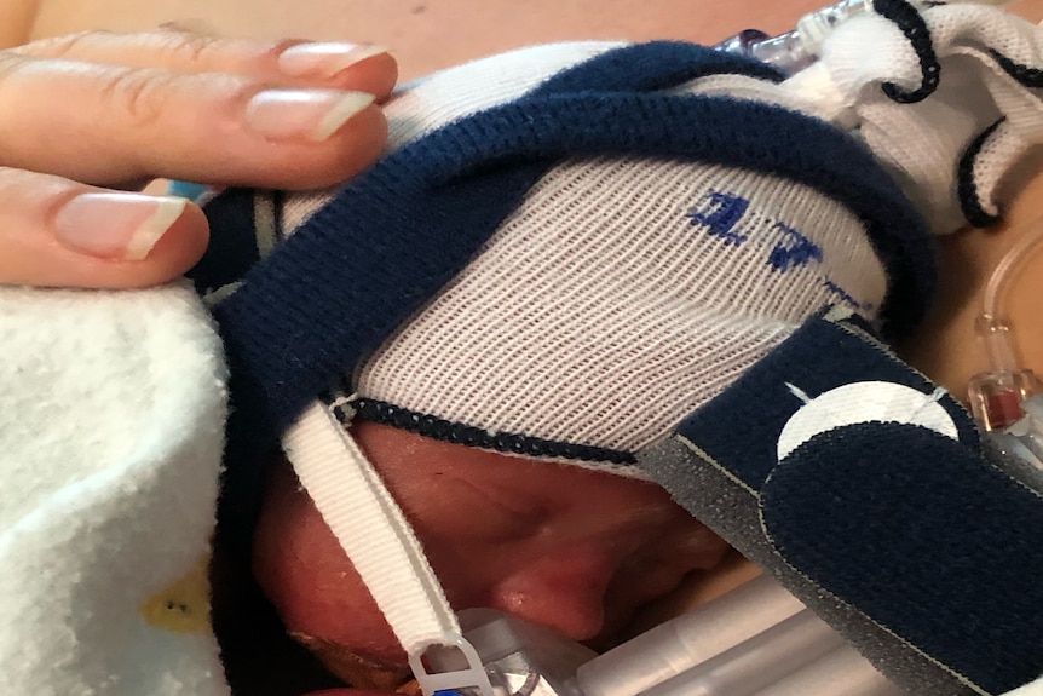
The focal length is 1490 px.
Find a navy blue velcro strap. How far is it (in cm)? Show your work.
Location: (777, 401)
Edges: (680, 435), (895, 357)
Size in the image = sqrt((895 - 680)^2 + (435 - 357)^2) = 229 px
Real size: about 2.6 cm
Distance = focal length * real size / size in the image = 1490 * 2.6 / 229 = 16.9 cm
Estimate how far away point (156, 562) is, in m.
0.160
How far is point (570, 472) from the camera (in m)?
0.176
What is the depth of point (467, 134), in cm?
17.3
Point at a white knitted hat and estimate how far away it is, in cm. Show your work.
Location: (618, 257)
Edges: (265, 339), (889, 184)
Size in the image = sqrt((889 - 265)^2 + (339 - 184)^2) = 643 px
Real size: about 7.5 cm
Distance = focal length * real size / size in the image = 1490 * 7.5 / 643 = 17.4 cm
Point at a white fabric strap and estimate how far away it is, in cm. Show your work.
Location: (370, 530)
Edges: (303, 414), (441, 644)
Size in the image = sqrt((441 - 303)^2 + (644 - 414)^2) = 268 px
Real size: about 3.1 cm
Distance = focal length * real size / size in the image = 1490 * 3.1 / 268 = 17.2 cm
